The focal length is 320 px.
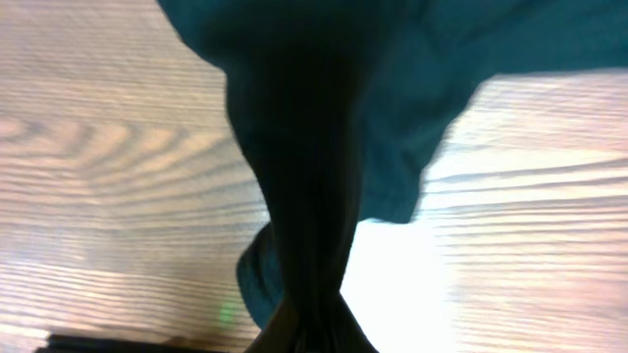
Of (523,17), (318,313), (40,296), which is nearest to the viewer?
(318,313)

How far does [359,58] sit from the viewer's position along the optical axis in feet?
0.541

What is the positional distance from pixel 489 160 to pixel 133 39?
208 millimetres

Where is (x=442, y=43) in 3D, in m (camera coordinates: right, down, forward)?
(0.063, -0.066, 0.157)

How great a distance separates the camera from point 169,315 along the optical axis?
0.267 m

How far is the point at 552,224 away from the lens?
19.5 centimetres

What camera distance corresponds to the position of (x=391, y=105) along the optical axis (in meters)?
0.173

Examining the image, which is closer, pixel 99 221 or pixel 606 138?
pixel 606 138

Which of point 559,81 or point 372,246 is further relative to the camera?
point 372,246

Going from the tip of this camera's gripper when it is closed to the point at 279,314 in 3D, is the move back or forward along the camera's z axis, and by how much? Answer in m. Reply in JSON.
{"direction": "back", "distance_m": 0.027}

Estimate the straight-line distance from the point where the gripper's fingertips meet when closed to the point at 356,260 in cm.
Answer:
13.3

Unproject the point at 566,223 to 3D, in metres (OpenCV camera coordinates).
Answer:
(0.155, 0.028, 0.194)

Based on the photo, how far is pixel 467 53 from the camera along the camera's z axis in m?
0.158

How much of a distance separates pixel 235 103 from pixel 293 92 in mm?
35

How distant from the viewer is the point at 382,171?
0.618 ft

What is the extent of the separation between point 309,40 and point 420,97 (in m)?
0.065

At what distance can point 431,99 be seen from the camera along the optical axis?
169mm

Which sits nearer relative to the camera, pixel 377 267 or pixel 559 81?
pixel 559 81

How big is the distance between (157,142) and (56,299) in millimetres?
193

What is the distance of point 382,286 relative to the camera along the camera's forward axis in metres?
0.231

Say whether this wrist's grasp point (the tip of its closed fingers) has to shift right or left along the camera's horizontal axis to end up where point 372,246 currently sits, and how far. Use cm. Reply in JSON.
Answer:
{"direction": "right", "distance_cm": 4.0}

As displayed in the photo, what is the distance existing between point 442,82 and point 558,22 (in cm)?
5.6

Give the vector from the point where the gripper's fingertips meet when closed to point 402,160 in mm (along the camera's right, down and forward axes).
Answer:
(51, -43, 88)

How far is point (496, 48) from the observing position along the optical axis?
0.155 meters

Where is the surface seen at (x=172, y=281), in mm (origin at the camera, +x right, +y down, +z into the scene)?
(-112, 82, 249)

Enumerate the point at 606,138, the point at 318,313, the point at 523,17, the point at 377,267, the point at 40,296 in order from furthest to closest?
1. the point at 40,296
2. the point at 377,267
3. the point at 606,138
4. the point at 523,17
5. the point at 318,313

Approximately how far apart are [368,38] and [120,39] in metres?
0.133
